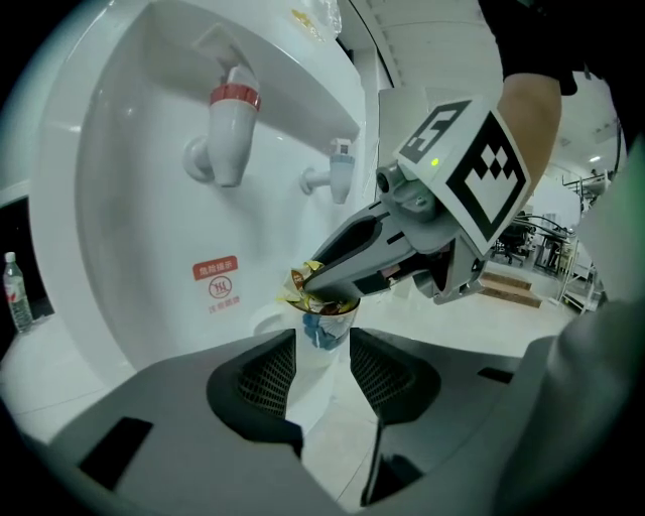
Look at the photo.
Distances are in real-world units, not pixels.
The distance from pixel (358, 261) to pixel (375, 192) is 1311 mm.
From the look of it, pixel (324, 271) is 144 mm from the camera.
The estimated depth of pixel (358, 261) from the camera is 121 mm.
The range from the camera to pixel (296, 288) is 156 mm.
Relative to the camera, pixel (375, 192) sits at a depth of 1222 mm.
